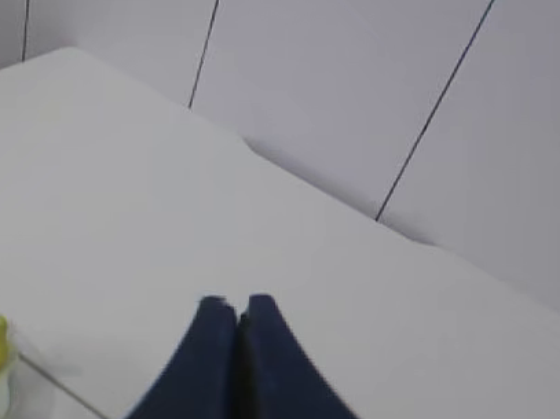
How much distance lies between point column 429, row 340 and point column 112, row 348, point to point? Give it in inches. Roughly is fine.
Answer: I'd say 17 inches.
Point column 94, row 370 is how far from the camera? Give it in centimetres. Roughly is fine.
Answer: I'd estimate 78 centimetres.
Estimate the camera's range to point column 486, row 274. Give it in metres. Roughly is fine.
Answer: It's roughly 1.11 metres from the lens.
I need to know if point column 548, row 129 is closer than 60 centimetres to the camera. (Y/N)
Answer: N
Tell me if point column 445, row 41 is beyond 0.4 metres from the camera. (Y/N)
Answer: Y
